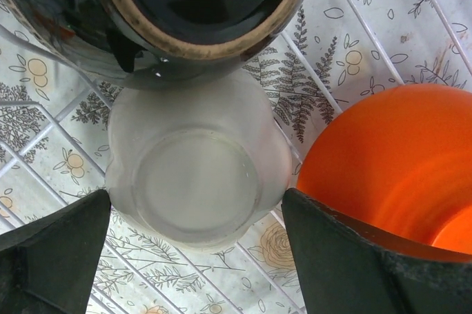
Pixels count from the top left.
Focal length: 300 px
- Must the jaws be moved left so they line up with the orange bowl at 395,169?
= nope
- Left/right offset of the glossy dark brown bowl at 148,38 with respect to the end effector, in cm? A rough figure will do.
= left 1
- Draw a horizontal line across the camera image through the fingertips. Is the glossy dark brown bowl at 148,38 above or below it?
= above
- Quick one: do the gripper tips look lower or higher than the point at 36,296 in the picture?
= higher
